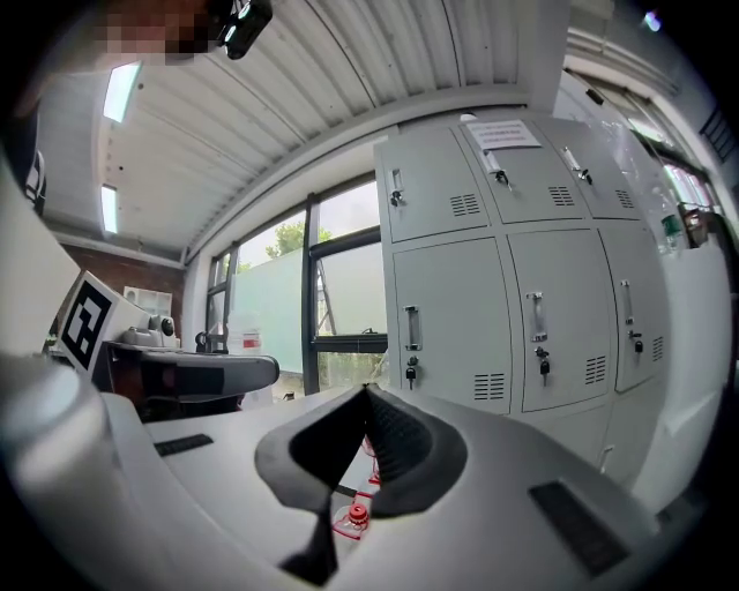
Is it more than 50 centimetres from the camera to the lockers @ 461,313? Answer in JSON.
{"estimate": false}
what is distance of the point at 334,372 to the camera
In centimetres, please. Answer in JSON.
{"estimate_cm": 140.8}
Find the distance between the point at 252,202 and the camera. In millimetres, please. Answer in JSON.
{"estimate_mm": 1659}
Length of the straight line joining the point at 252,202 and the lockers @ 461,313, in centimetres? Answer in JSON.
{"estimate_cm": 233.0}
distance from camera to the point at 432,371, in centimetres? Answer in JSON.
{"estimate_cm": 37.3}
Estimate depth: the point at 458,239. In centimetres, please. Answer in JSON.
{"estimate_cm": 38.8}
